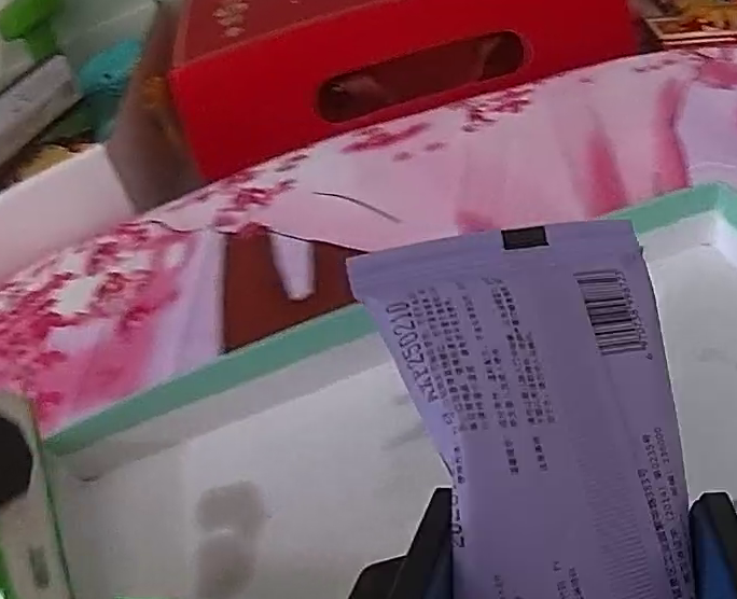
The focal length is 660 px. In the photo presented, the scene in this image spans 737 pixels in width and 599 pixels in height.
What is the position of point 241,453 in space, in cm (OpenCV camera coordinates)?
(-4.9, 5.5, 24.0)

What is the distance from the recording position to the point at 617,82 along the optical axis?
0.347 metres

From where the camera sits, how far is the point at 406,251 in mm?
128

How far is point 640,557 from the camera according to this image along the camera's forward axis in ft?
0.314

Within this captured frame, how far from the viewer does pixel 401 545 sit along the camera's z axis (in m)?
0.197

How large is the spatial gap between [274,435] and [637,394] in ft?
0.520

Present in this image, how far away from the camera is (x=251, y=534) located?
0.215 metres

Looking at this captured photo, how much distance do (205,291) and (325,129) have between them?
7.01 inches

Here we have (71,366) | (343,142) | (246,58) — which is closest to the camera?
(71,366)

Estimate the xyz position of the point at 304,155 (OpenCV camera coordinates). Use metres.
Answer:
(-0.039, -0.081, 0.374)

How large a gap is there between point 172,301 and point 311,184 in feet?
0.306

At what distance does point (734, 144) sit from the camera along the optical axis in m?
0.284

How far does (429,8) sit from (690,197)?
263mm

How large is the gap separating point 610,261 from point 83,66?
608mm

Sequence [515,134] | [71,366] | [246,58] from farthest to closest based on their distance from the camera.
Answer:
[246,58]
[515,134]
[71,366]

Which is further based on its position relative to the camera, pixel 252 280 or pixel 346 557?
pixel 252 280

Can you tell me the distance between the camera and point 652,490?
0.101 metres

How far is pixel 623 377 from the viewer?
4.39 inches

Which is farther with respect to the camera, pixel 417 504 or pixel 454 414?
pixel 417 504

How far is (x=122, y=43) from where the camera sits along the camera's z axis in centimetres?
58.5

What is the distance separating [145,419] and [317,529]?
0.081 metres

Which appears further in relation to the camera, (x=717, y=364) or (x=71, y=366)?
(x=71, y=366)

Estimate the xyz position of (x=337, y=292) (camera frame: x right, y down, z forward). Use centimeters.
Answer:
(-1.3, -0.3, 28.6)
